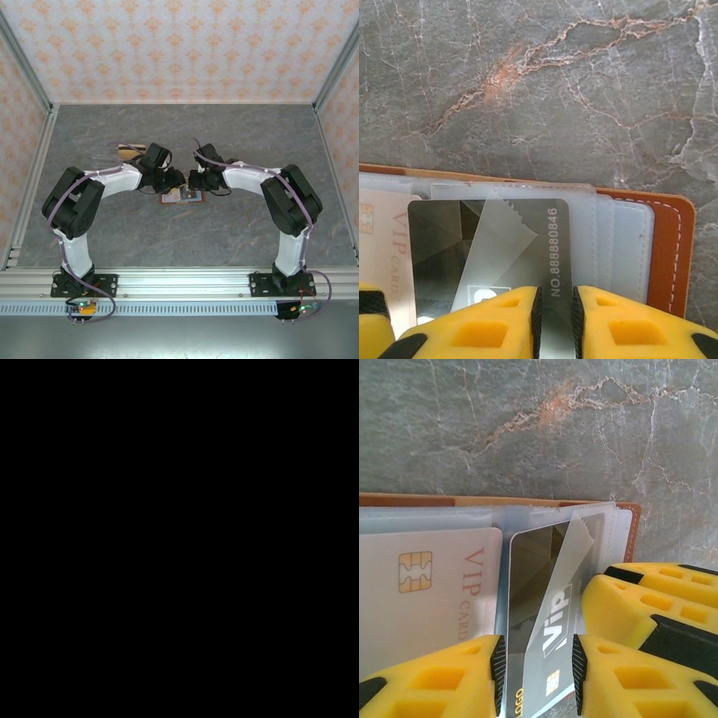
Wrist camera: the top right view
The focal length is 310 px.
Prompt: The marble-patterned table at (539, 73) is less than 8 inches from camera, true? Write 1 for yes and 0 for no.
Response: 1

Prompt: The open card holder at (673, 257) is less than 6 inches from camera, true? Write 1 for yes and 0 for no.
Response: 1

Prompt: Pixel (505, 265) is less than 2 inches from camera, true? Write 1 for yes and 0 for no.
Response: 0

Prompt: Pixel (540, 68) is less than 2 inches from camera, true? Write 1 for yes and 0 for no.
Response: 0

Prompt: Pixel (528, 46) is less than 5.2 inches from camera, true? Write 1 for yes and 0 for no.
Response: 1

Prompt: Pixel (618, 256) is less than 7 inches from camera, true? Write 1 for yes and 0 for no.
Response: 1

